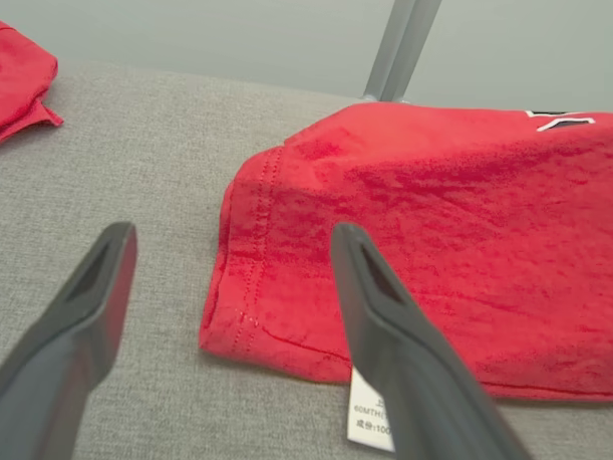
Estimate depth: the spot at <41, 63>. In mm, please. 300
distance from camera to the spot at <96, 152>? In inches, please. 10.6
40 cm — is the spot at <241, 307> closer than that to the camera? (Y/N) Y
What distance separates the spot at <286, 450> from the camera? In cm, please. 17.4
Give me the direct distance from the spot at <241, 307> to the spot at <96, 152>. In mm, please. 141
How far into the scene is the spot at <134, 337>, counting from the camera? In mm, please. 187
